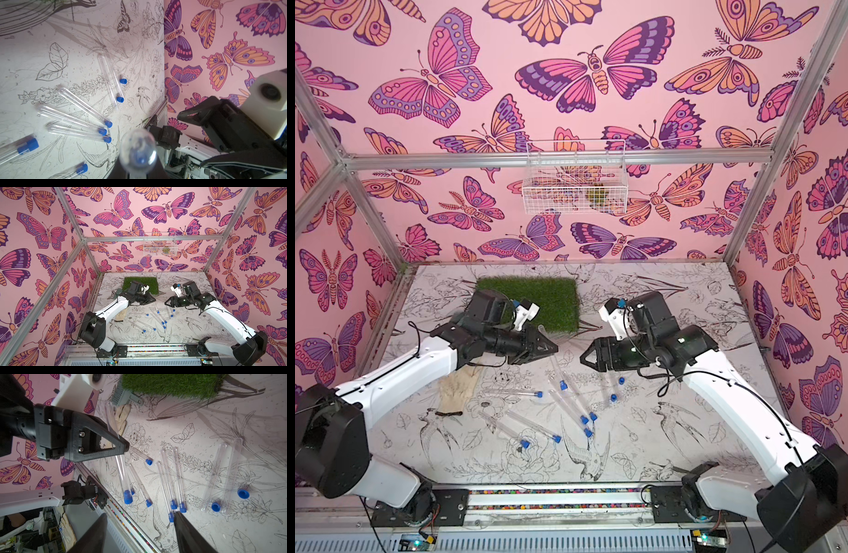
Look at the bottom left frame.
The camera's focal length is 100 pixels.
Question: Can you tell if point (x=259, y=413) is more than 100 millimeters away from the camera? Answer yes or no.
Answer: yes

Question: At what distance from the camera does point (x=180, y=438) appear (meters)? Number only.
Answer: 0.284

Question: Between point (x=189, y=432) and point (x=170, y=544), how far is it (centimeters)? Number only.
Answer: 29.5

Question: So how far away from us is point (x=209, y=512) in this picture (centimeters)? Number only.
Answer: 23.3

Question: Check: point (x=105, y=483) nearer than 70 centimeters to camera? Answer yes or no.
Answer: yes

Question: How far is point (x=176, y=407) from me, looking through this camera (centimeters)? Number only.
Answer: 29.6

